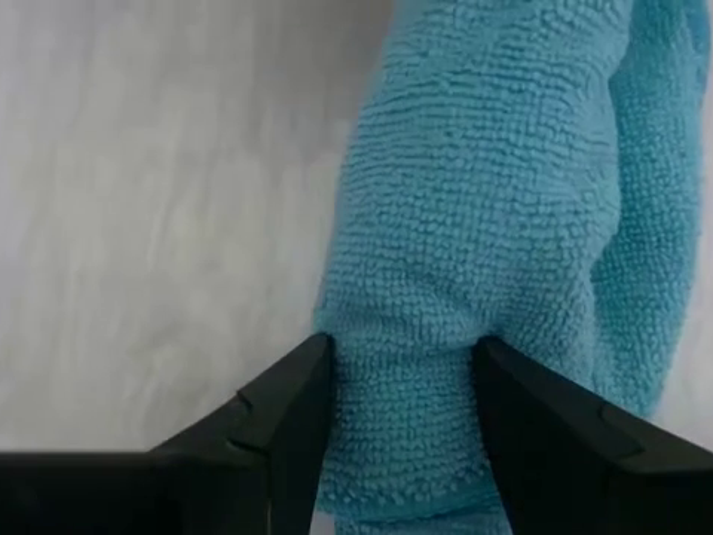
Query: Tell me how far it is between point <190, 42> and the towel near <507, 223>. Answer in cm.
Result: I'd say 10.1 centimetres.
Query: How much farther than the towel near <507, 223> is point <174, 384> from the camera in cm?
Result: Point <174, 384> sits 2.7 centimetres further back.
Query: Estimate, in the real 3D scene, the distance from point <383, 55> to point <401, 297>. Answer in cm.
Result: Roughly 5.4 centimetres.
Query: Identify whichever of point <190, 42> and point <525, 46> lies farther from the camera.
Result: Point <190, 42> is the farther one.
